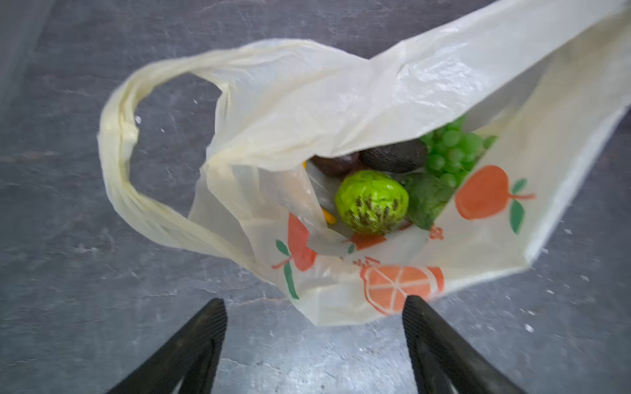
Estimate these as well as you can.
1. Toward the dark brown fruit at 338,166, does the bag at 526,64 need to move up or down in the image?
down
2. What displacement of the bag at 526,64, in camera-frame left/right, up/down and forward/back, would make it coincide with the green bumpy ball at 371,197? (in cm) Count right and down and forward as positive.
[-8.2, 8.3, 7.3]
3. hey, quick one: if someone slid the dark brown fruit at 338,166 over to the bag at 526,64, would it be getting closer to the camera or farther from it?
closer
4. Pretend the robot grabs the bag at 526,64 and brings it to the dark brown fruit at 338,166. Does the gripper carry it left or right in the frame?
left
